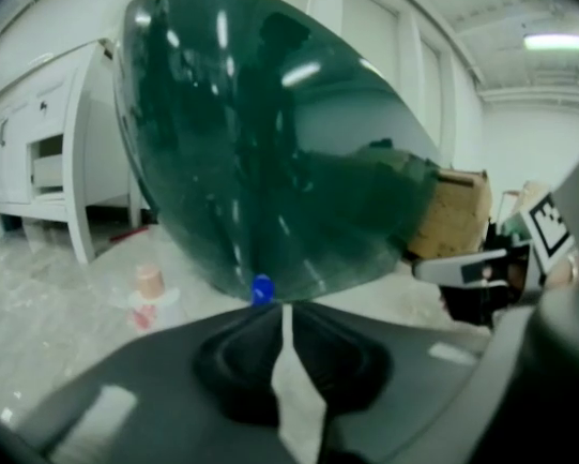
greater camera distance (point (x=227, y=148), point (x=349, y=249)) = Point (x=349, y=249)
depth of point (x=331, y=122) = 21.2cm
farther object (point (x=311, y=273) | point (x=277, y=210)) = Point (x=311, y=273)
